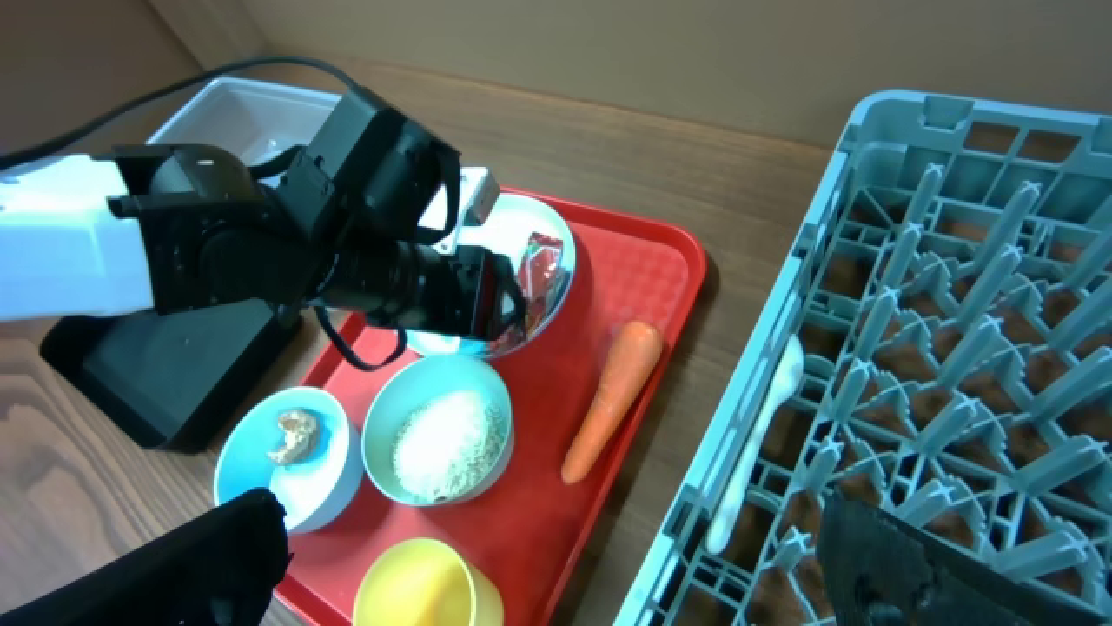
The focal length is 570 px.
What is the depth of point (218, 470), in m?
0.449
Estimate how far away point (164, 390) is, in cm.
56.7
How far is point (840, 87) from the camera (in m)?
0.461
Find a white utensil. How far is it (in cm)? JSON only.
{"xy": [789, 371], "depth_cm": 37.5}
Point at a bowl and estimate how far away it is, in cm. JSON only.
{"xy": [315, 484], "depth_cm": 46.2}
